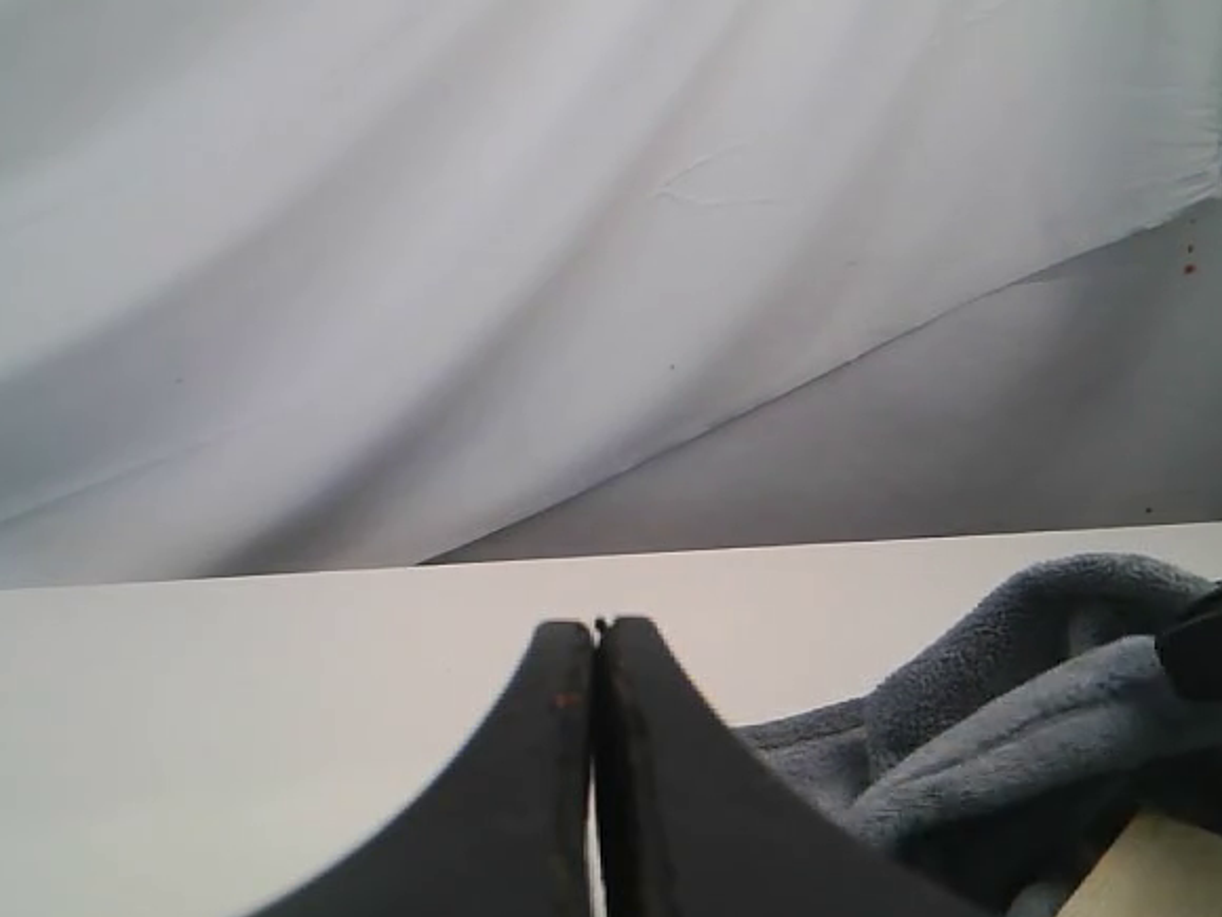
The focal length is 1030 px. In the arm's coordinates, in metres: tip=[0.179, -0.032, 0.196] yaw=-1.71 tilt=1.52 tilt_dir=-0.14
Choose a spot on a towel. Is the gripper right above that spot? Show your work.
Towel: pixel (995, 764)
Going straight down, the gripper lands: below the image
Error right in the image ≈ 0.091 m
Error up in the image ≈ 0.094 m
Image right, in the arm's axes = (cos(yaw), sin(yaw)) = (cos(-1.71), sin(-1.71)) = (-0.139, -0.990)
Image up, in the arm's axes = (-sin(yaw), cos(yaw)) = (0.990, -0.139)
Move = error right × image right + error up × image up = 0.091 × (-0.139, -0.990) + 0.094 × (0.990, -0.139) = (0.080, -0.103) m
Target = tip + move = (0.179, -0.032) + (0.080, -0.103) = (0.259, -0.135) m
Distance to move = √(0.080² + (-0.103)²) = 0.130 m
Lined up (within 0.02 m)? 0.130 ≥ 0.02, so no
